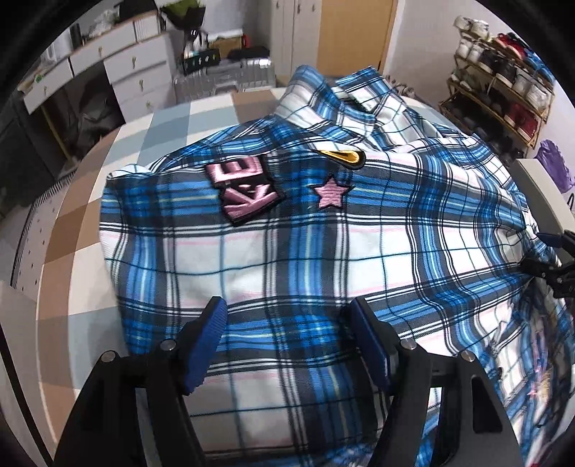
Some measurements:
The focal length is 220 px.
Judging from the image, how far is point (194, 346) from point (164, 381)?
A: 21.0 centimeters B: 9.6 centimeters C: 2.0 centimeters D: 4.4 centimeters

C

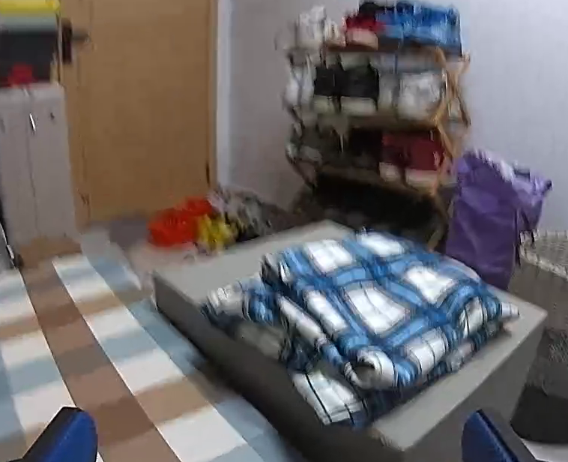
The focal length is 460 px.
Judging from the image, how far is point (564, 20) from point (55, 169)?
A: 168.1 centimeters B: 555.9 centimeters C: 373.1 centimeters D: 250.5 centimeters

A

